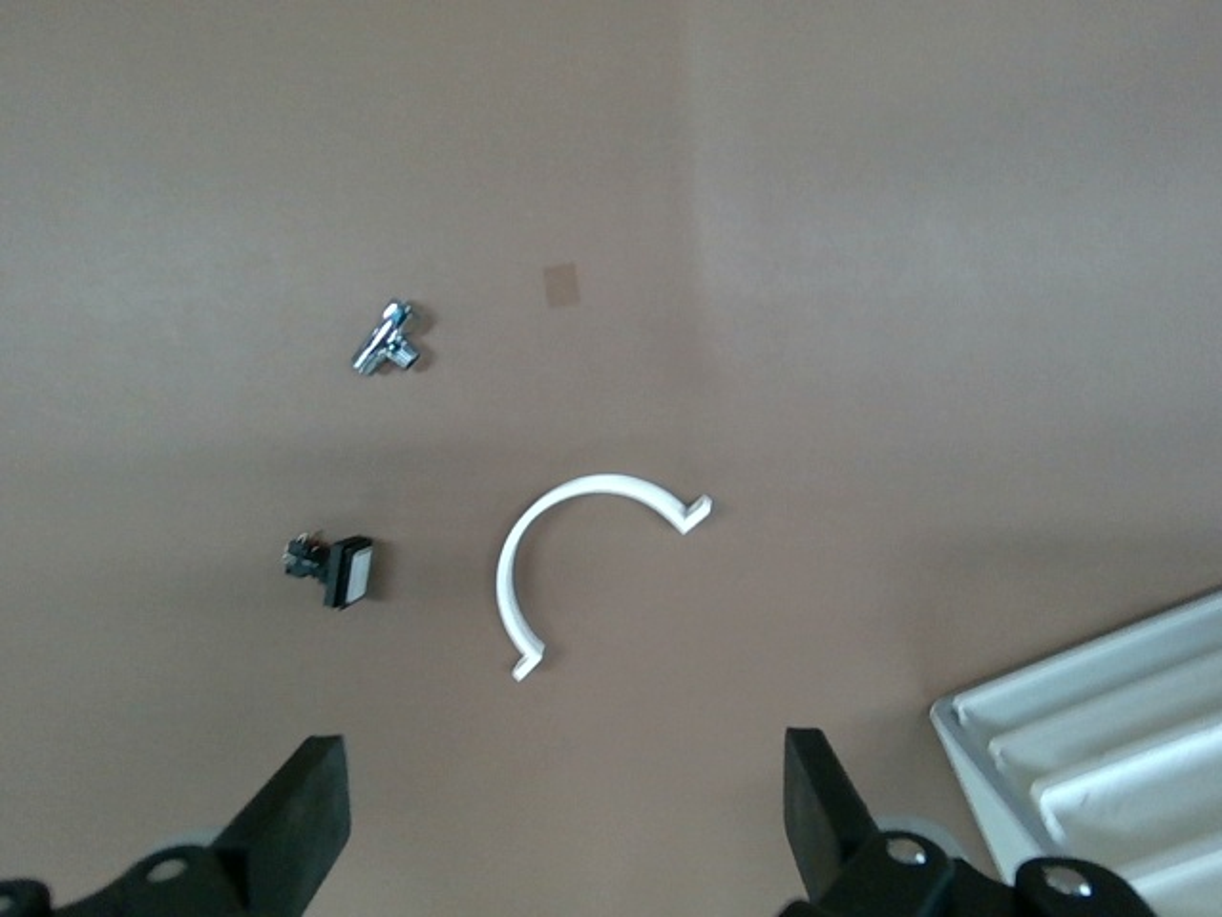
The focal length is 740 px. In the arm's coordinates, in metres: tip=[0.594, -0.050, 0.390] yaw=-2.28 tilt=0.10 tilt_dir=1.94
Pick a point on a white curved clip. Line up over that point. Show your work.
White curved clip: pixel (684, 516)
Spot straight below the gripper: (628, 454)
Error right in the image ≈ 0.041 m
Error up in the image ≈ -0.045 m
Image right, in the arm's axes = (cos(yaw), sin(yaw)) = (cos(-2.28), sin(-2.28)) = (-0.651, -0.759)
Image up, in the arm's axes = (-sin(yaw), cos(yaw)) = (0.759, -0.651)
Move = error right * image right + error up * image up = 0.041 * (-0.651, -0.759) + (-0.045) * (0.759, -0.651) = (-0.061, -0.002) m
Goal = tip + move = (0.594, -0.050) + (-0.061, -0.002) = (0.533, -0.052) m
Distance to move = sqrt((-0.061)^2 + (-0.002)^2) = 0.061 m
Lined up before the move (within 0.02 m)? 0.061 >= 0.02, so no
